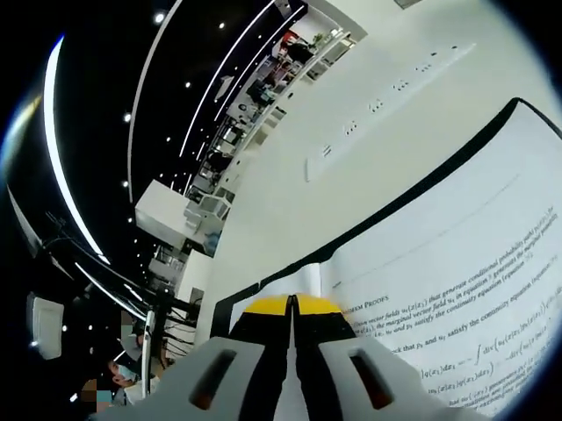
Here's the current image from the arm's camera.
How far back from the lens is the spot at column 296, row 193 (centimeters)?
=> It's roughly 23.5 centimeters from the lens.
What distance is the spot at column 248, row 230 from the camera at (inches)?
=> About 13.3 inches.
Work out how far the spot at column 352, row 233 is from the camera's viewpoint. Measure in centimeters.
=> The depth is 12.3 centimeters.
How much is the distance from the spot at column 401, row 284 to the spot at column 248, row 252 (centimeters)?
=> That's roughly 25.1 centimeters.
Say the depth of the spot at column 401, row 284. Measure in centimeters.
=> Close to 6.6 centimeters.
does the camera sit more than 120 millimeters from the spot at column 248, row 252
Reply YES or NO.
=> YES
